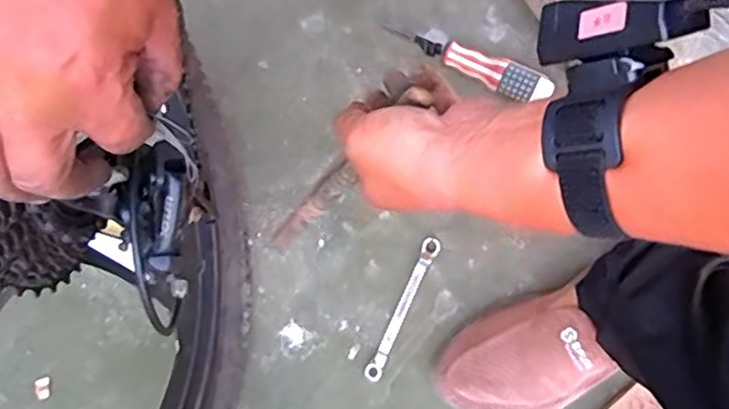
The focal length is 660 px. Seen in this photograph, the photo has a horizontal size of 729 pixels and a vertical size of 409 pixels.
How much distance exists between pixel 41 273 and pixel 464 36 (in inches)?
18.83

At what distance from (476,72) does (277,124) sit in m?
0.204

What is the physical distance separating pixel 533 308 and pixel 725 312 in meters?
0.178

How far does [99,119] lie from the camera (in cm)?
27.4

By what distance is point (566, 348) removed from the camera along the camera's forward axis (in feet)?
1.765

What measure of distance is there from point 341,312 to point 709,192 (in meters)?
0.413

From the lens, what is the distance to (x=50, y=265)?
35.6cm

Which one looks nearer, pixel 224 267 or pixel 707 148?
pixel 707 148

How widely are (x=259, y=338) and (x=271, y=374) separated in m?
0.034

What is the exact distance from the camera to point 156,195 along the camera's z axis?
377mm

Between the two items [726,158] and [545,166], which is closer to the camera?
[726,158]

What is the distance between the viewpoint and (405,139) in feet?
1.143

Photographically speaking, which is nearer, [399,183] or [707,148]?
[707,148]

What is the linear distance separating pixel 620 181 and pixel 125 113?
20.7 centimetres

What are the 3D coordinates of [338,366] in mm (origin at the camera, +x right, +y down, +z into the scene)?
(-24, 149, 600)

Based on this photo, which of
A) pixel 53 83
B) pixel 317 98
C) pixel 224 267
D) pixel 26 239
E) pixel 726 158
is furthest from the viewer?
pixel 317 98

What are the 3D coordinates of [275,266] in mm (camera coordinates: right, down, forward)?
(-85, 59, 623)

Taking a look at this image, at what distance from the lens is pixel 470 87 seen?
666mm

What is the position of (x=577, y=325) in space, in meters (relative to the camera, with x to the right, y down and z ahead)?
(0.172, 0.097, 0.529)

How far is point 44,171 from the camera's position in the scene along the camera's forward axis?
0.895 ft

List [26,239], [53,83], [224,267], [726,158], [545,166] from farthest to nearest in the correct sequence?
[224,267] > [26,239] > [545,166] > [53,83] > [726,158]

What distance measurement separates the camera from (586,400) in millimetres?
582

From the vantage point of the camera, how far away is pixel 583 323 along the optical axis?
526 mm
